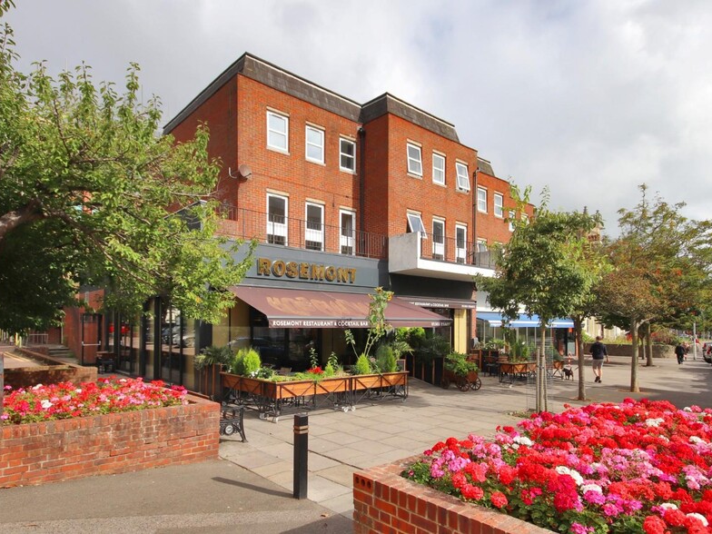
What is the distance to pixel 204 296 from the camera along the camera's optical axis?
27.5ft

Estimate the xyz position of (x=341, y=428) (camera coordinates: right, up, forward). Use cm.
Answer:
(-28, -317, 984)

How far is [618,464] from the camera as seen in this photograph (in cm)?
383

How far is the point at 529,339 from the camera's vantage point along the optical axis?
2945cm

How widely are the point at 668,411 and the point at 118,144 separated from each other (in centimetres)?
802

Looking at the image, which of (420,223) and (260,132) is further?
(420,223)

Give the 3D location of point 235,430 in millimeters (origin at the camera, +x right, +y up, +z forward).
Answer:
(-2061, -2805, 8553)

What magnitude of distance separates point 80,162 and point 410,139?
14.6 m

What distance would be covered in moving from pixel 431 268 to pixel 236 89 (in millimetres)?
8812

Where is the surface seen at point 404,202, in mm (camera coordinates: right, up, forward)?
(1870, 2471, 19338)

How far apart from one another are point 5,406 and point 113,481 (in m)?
1.83

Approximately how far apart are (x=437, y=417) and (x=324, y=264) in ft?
21.9

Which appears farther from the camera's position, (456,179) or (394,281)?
(456,179)

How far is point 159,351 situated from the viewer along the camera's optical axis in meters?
15.7

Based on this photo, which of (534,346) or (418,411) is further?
(534,346)

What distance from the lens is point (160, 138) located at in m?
8.32

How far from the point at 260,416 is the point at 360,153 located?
38.8ft

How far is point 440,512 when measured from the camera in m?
3.17

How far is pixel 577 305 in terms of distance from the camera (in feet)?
38.8

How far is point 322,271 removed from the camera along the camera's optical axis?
626 inches

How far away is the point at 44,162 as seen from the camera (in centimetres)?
656

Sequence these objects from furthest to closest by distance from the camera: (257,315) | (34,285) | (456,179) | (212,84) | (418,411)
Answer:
(456,179), (212,84), (257,315), (418,411), (34,285)

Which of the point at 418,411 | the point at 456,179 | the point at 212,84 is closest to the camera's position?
the point at 418,411
